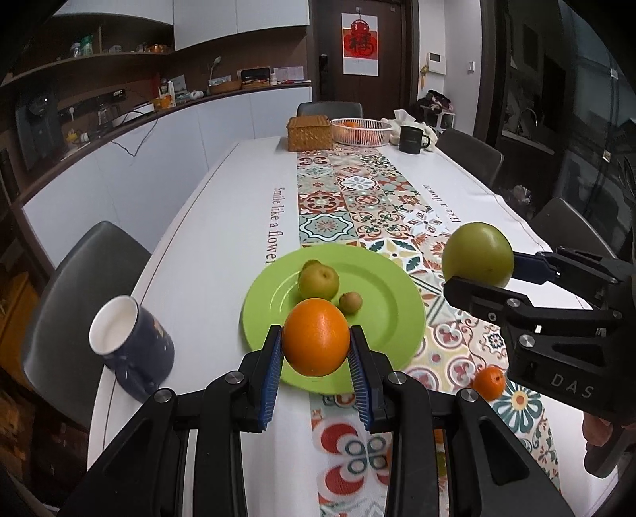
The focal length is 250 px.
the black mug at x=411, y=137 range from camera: 73.8 cm
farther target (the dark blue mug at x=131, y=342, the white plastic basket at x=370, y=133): The white plastic basket
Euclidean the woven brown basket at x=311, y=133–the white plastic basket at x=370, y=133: 22.1 cm
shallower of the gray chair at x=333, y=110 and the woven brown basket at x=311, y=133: The woven brown basket
